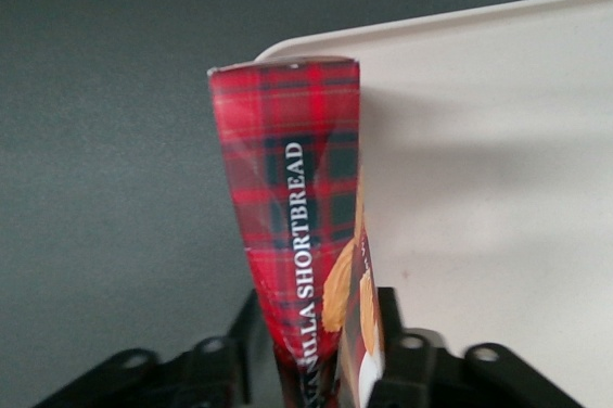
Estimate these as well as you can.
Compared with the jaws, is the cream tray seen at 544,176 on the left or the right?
right

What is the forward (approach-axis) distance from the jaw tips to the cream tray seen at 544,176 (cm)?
7.1

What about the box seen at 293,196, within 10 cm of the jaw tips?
Yep

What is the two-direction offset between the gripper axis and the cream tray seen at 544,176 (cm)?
right by 11.8; up by 3.8

